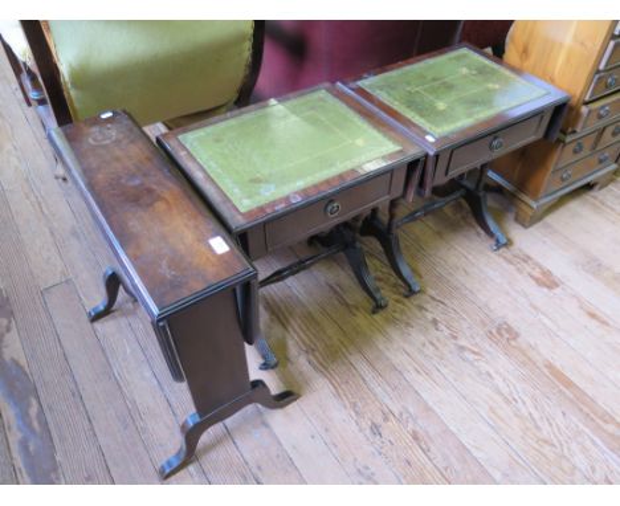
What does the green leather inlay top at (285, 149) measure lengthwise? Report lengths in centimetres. 45.8 cm
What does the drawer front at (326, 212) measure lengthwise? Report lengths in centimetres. 33.7 cm
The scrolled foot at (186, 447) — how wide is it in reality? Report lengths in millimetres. 34 mm
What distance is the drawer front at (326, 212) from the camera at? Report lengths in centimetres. 156.8 cm
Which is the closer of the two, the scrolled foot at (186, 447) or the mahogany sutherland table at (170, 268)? the mahogany sutherland table
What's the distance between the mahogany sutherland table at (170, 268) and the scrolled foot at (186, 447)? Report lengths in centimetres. 48.5 cm
